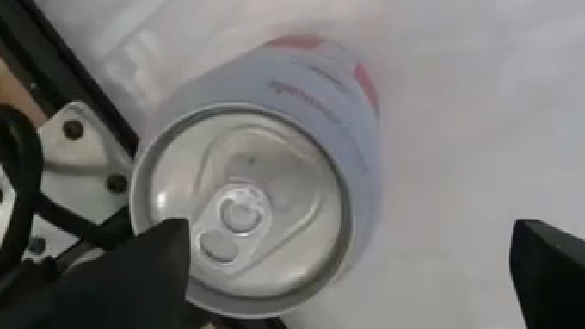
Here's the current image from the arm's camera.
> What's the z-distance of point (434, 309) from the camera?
27.0 cm.
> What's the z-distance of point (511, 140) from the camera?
24.0 cm.
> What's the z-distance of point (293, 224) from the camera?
14.0 cm.
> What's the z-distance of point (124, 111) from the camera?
26.0 cm.
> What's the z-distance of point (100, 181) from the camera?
25.1 cm.
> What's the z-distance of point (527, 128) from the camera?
23.8 cm.
